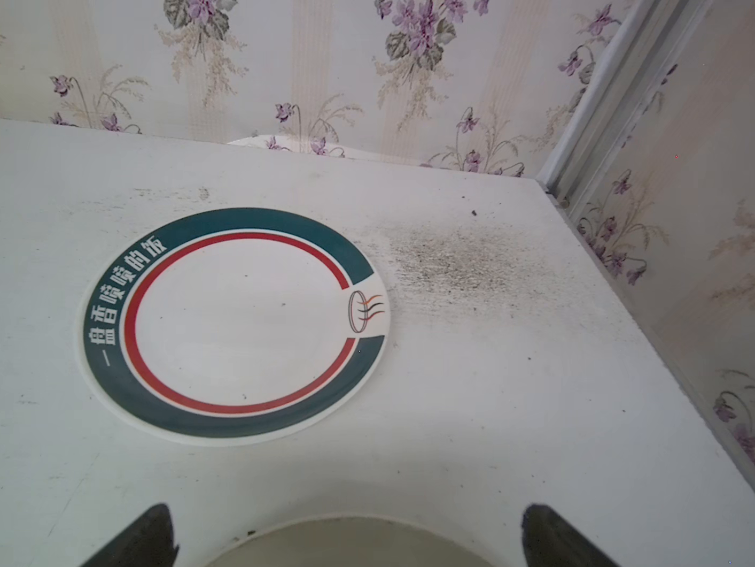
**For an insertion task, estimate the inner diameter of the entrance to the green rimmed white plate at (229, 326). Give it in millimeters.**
around 166 mm

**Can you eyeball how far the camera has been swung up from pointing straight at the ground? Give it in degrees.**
around 49°

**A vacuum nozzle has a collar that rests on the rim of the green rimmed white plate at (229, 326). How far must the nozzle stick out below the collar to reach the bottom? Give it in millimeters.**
around 15 mm

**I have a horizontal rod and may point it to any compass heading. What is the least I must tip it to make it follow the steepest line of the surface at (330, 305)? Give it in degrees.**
around 8°

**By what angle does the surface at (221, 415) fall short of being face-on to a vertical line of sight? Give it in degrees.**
around 23°

